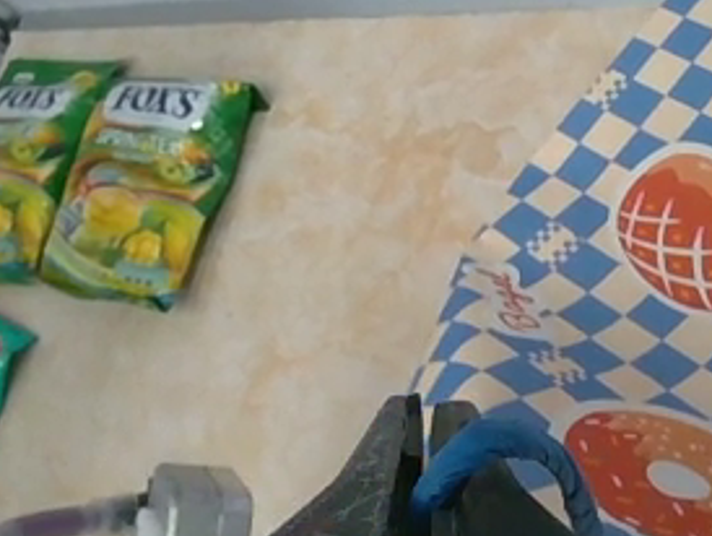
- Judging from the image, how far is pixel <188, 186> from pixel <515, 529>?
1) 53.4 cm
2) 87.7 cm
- 1)
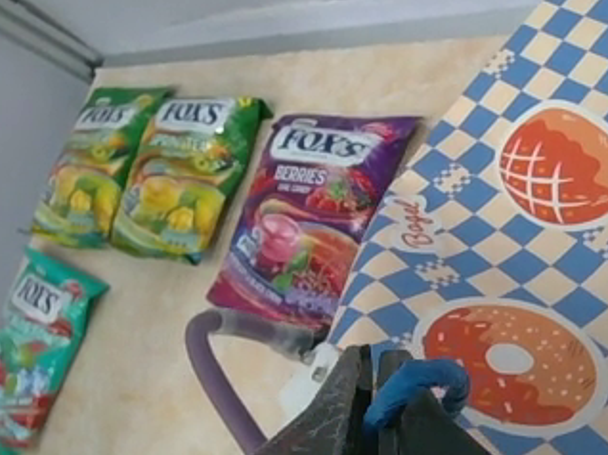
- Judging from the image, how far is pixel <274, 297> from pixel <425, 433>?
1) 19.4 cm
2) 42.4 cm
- 2)
